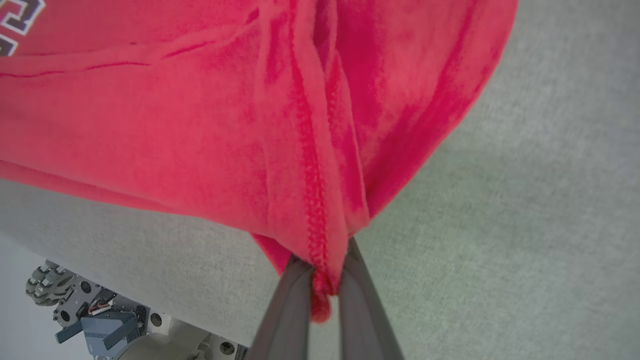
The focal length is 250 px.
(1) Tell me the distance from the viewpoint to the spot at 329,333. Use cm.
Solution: approximately 14.6 cm
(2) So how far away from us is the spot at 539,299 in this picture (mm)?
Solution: approximately 121 mm
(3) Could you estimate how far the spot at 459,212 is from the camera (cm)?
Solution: approximately 11.9 cm
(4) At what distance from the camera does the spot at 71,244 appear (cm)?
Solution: approximately 17.9 cm
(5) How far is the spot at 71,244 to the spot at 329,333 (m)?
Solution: approximately 0.200 m
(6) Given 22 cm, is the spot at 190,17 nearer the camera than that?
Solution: yes
